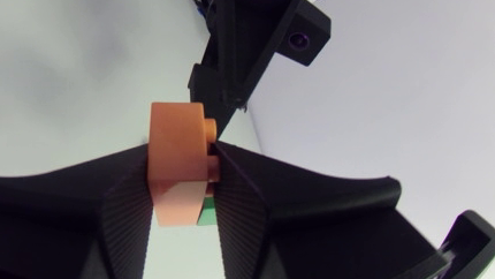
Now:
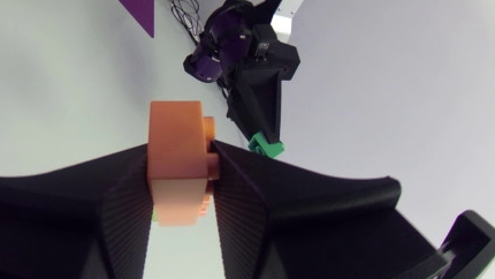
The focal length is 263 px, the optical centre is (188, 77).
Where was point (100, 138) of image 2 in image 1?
[94, 92]
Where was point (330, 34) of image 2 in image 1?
out of view
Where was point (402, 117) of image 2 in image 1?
[409, 76]
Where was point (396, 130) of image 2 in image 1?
[404, 90]
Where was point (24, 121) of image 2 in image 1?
[9, 75]
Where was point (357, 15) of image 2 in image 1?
out of view
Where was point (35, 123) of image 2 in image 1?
[20, 77]
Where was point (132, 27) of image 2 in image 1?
out of view
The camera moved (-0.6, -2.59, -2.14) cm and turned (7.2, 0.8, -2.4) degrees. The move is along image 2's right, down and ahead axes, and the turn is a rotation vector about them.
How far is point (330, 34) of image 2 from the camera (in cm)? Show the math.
Match in image 1: out of view, so can't triangulate
Estimated depth ≈ 92.8 cm
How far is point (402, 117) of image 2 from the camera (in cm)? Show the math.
Match in image 1: (409, 76)
Lens distortion: too large to triangulate
Estimated depth ≈ 62.0 cm
